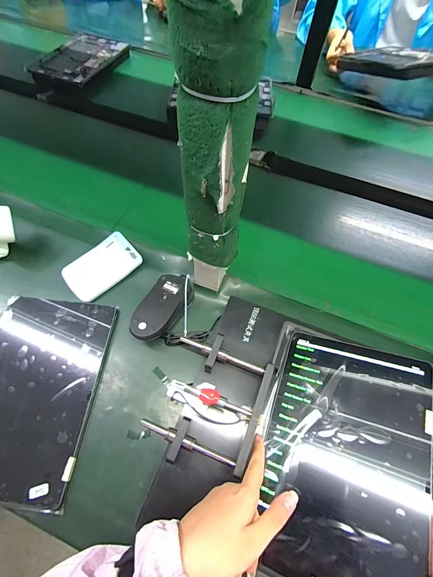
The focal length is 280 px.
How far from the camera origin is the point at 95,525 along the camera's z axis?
31.7cm

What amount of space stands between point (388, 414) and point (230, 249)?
26.8 centimetres

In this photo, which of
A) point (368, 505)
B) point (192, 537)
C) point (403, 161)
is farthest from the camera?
point (403, 161)

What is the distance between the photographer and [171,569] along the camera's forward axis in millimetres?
220

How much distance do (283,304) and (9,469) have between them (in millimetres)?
423

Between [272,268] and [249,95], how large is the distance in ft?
1.05

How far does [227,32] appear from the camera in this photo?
16.2 cm

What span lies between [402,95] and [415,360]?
1127 mm

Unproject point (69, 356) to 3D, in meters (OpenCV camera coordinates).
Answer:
(-0.209, 0.097, 0.399)

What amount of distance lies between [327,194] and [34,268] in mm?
595

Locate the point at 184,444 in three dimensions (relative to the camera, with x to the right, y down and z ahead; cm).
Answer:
(-3.7, 17.9, 32.1)

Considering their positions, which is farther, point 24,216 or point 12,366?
point 24,216

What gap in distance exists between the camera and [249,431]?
1.070 feet

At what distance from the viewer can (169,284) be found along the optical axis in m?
0.43

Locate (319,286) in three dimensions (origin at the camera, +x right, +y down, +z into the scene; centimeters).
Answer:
(17.9, -0.3, 48.8)

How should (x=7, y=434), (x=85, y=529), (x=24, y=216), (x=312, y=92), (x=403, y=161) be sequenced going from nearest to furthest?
(x=85, y=529) → (x=7, y=434) → (x=24, y=216) → (x=403, y=161) → (x=312, y=92)

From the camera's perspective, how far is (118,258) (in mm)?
469

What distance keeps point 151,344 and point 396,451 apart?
0.33m

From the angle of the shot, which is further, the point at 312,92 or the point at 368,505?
the point at 312,92

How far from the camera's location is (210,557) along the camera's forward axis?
0.764ft

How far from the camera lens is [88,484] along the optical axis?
34.0 centimetres

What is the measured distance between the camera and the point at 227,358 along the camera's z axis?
373 millimetres

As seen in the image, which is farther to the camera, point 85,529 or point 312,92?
point 312,92
